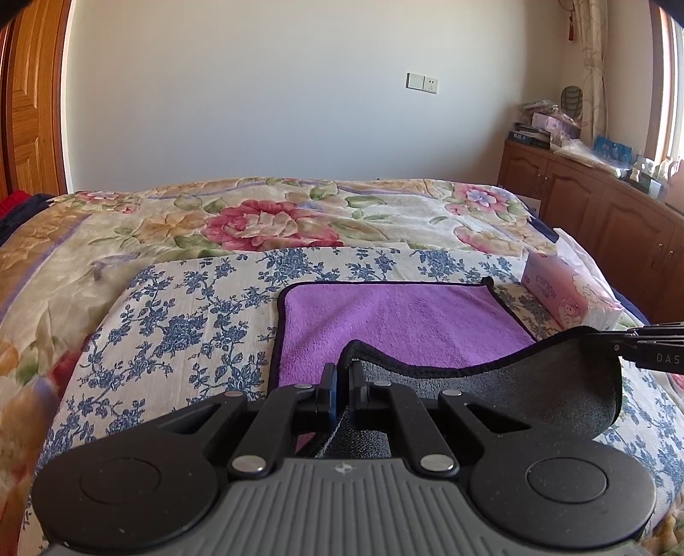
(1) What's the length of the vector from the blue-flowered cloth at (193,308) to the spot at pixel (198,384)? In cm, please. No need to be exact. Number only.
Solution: 12
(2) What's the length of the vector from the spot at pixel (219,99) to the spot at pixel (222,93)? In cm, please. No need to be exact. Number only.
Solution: 3
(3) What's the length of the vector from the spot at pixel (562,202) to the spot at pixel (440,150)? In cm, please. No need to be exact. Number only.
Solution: 70
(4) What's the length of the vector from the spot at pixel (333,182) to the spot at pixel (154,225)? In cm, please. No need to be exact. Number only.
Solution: 46
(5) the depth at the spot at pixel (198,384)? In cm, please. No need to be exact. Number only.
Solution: 24
